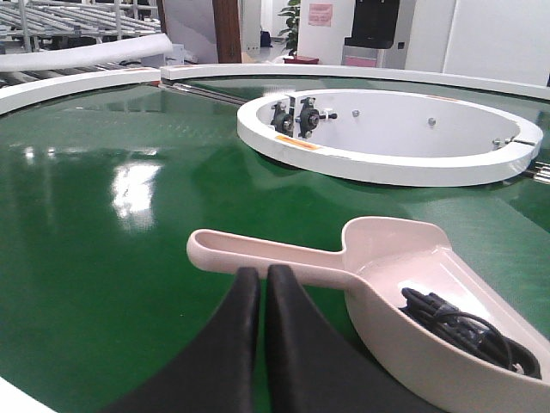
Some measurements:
**Can you tell how far pixel column 439, row 102 is from the camera?**
1.081 m

**Can you tell how far pixel column 146, row 327 is from the camera?**
0.338 m

**Can you tell how far pixel column 143, row 185 is from the camera?**
0.594 m

**Can you tell how far pixel column 348, row 261 is from the camera?**
0.357 m

**Can you tell how far pixel column 299, row 272 is from the camera?**
0.292 m

**Can you tell how far pixel column 341, row 168 is from the camera?**
0.631 m

**Depth to pixel column 168, row 266, please.**
0.415 m

**Any idea how far pixel column 341, row 168 is from pixel column 299, row 272?**
0.363 m

